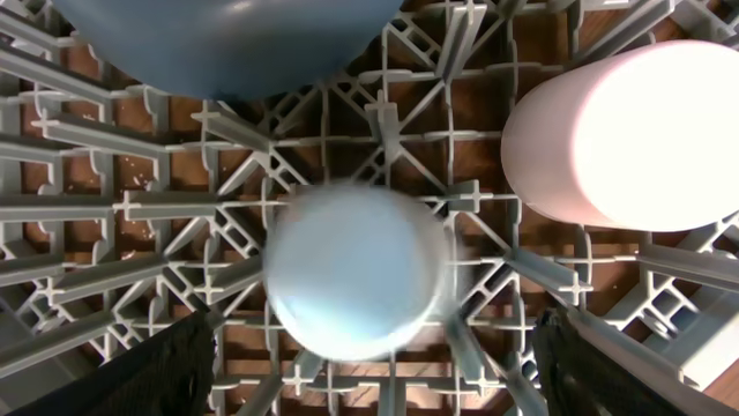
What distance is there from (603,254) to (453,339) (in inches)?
4.27

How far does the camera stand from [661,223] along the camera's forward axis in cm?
11.7

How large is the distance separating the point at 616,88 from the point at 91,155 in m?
0.287

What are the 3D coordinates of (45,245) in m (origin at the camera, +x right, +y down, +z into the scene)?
(-0.221, 0.027, 0.255)

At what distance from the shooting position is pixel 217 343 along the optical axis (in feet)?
0.790

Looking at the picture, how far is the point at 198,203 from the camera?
0.213 m

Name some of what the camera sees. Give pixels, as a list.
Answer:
- cup (352, 272)

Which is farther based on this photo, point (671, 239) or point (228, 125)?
point (671, 239)

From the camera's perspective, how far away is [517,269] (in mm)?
204

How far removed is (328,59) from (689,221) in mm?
149

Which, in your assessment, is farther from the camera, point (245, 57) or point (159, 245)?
point (159, 245)

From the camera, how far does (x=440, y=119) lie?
0.759ft

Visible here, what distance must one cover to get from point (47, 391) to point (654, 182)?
329 millimetres

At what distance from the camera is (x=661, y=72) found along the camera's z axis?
0.110 m

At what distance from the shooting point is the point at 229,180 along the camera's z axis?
0.235 m

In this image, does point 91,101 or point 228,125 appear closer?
point 228,125

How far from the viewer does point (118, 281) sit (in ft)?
0.705

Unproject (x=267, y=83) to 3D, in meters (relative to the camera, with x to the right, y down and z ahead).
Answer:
(-0.046, -0.057, 0.175)
